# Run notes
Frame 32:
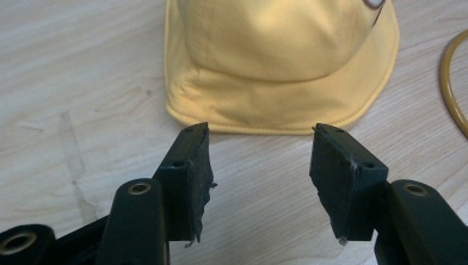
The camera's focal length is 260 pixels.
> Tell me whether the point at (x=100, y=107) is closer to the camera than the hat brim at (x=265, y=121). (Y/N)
N
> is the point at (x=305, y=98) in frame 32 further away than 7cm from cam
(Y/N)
Y
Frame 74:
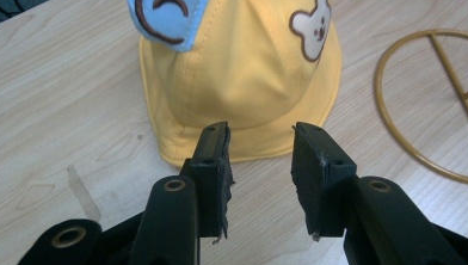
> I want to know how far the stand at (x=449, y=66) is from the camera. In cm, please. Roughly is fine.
Maybe 25cm.
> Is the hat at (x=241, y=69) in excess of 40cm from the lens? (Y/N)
N
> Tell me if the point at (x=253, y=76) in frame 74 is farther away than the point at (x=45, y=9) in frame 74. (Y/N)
N
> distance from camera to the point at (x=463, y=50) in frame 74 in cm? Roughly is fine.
I'd say 26cm.
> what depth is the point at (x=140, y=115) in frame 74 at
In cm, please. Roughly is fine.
It's about 24cm away.
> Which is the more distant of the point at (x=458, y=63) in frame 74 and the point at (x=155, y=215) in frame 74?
The point at (x=458, y=63) in frame 74 is deeper.
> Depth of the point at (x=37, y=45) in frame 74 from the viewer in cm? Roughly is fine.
Maybe 27cm.
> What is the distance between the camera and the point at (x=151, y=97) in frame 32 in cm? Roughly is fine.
Close to 20cm.
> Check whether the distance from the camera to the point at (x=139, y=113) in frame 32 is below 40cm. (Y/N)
Y
